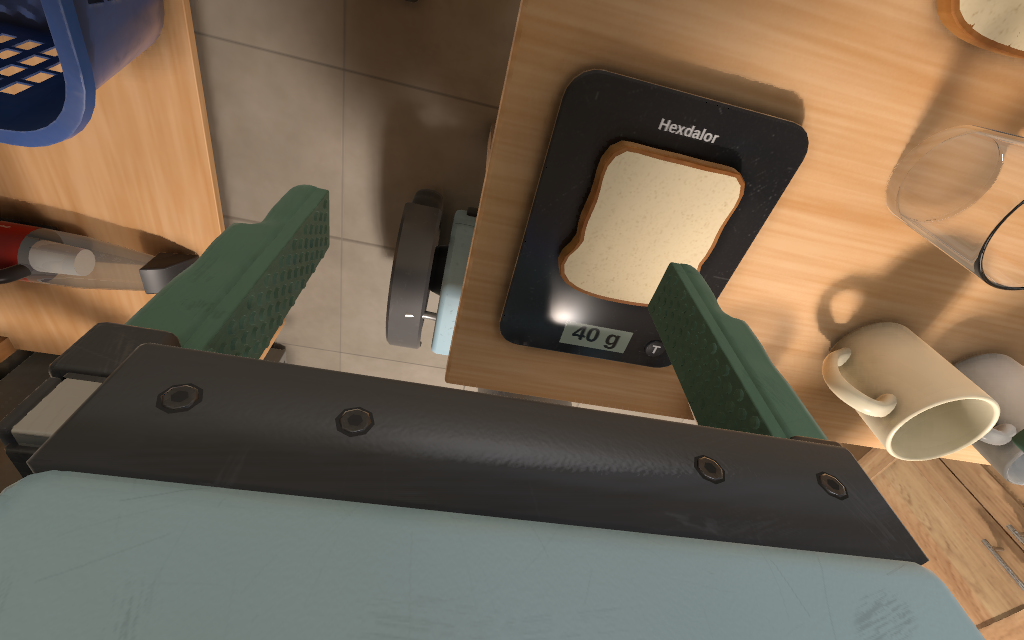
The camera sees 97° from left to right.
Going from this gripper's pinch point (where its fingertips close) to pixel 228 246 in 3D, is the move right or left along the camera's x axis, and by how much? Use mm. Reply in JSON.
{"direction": "left", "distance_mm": 61}

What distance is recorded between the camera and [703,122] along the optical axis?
28.9 cm

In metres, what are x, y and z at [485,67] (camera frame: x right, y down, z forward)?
(-0.055, -0.525, 0.945)

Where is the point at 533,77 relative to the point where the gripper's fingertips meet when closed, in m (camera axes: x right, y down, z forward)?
(0.016, -0.131, 0.137)

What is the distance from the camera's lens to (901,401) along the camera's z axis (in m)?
0.358

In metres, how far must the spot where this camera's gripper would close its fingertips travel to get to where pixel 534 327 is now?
0.239

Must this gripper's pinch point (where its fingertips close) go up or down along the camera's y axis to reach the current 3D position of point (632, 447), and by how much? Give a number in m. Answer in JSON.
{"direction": "down", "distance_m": 0.041}

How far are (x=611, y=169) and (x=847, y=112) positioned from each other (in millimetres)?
166

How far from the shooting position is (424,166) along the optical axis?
1.067m

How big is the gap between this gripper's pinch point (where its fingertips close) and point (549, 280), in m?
0.211

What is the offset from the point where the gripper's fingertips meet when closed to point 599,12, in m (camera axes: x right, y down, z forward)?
(0.054, -0.159, 0.117)

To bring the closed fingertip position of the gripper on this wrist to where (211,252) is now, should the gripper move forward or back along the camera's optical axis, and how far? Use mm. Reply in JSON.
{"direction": "back", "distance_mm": 52}

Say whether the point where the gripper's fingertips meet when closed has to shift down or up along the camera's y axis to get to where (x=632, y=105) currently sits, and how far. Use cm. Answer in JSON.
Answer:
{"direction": "up", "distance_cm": 11.1}

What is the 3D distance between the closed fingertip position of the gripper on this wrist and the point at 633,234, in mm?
196

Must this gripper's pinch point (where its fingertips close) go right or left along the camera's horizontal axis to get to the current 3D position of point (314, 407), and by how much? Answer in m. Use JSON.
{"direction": "left", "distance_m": 0.023}

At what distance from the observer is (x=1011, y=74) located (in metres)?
0.292

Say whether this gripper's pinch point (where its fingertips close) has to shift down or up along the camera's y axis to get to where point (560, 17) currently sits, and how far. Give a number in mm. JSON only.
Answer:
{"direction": "up", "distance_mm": 157}

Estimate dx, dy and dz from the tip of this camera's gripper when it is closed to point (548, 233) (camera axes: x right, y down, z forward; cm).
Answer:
(3.0, -4.2, 18.3)

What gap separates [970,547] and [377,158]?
183.3 centimetres

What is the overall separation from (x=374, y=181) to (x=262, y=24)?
0.354 meters
